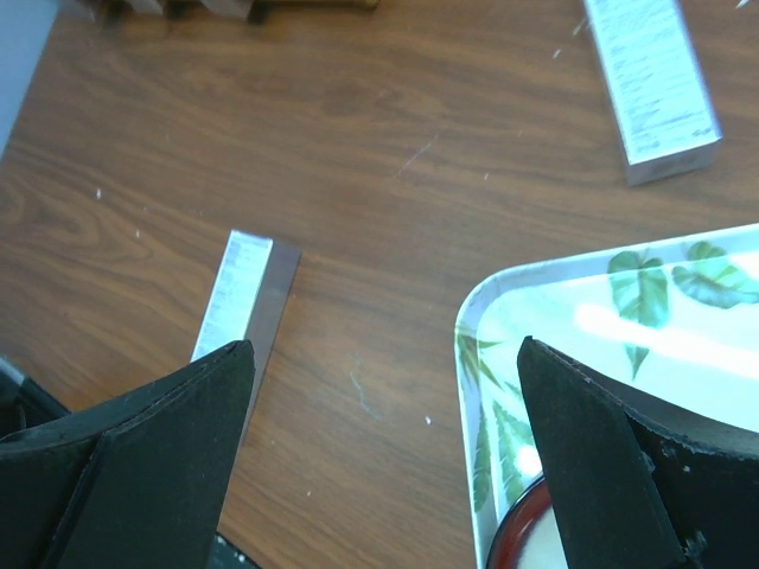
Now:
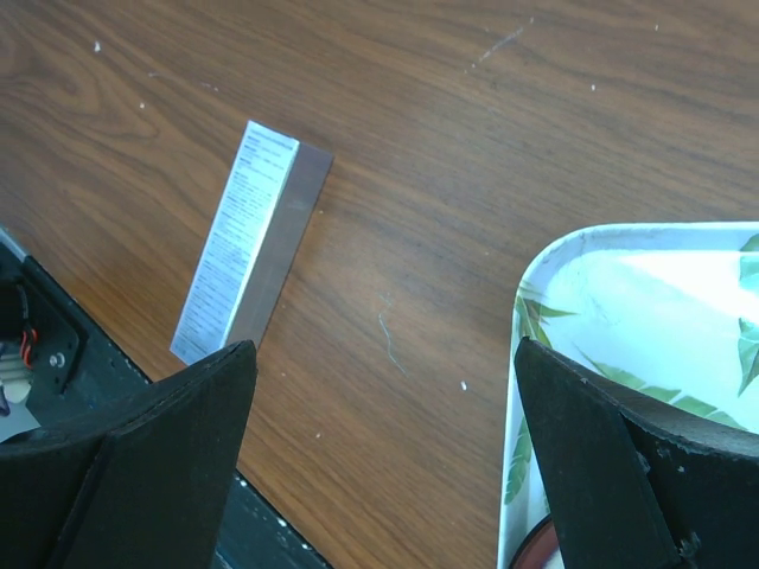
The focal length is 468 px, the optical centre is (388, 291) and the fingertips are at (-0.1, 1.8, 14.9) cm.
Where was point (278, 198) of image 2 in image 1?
[258, 286]
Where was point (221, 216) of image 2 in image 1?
[211, 308]
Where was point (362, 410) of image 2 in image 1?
[345, 460]
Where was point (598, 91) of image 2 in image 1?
[489, 179]
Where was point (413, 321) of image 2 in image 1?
[379, 373]
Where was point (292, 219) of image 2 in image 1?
[271, 304]
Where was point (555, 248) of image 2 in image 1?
[477, 291]
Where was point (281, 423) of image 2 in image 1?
[275, 489]
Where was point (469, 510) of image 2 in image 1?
[448, 532]
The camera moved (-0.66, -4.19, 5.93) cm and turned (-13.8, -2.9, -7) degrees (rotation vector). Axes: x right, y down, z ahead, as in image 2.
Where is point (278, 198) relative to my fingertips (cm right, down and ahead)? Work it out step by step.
Same point in image 1: (258, 286)
Lens distortion: small
With the camera's turn undone = (258, 286) rotated by (13.8, 2.9, 7) degrees = (288, 157)
Disparity in y = 157 - 198 = -41 px
Pixels from centre = 157 - 291 = -134 px
Depth = (focal length · move down - pixels from centre · move ahead) / disparity = (468 · (-4.19) - (-134) · 5.93) / (-41) = (-1960.92 - (-794.62)) / (-41) = -1166.3 / (-41) = 28.4 cm
Right of the camera = (x - centre x) · depth / focal length = (278 - 388) · 28.4 / 468 = -6.7 cm
Down from the camera = (y - centre y) · depth / focal length = (198 - 291) · 28.4 / 468 = -5.6 cm
Offset = (right, down, depth) - fingertips = (-6.7, -5.6, 28.4) - (-0.1, 1.8, 14.9) = (-6.6, -7.4, 13.5) cm
Is that point where the fingertips would close? no
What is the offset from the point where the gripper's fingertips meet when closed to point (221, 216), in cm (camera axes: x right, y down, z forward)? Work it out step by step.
Same point in image 1: (211, 308)
Lens distortion: small
With the camera's turn undone = (211, 308) rotated by (13.8, 2.9, 7) degrees = (240, 174)
Disparity in y = 174 - 216 = -42 px
Pixels from centre = 174 - 291 = -117 px
Depth = (focal length · move down - pixels from centre · move ahead) / disparity = (468 · (-4.19) - (-117) · 5.93) / (-42) = (-1960.92 - (-693.81)) / (-42) = -1267.11 / (-42) = 30.2 cm
Right of the camera = (x - centre x) · depth / focal length = (221 - 388) · 30.2 / 468 = -10.8 cm
Down from the camera = (y - centre y) · depth / focal length = (216 - 291) · 30.2 / 468 = -4.8 cm
Offset = (right, down, depth) - fingertips = (-10.8, -4.8, 30.2) - (-0.1, 1.8, 14.9) = (-10.7, -6.6, 15.3) cm
Is that point where the fingertips would close? no
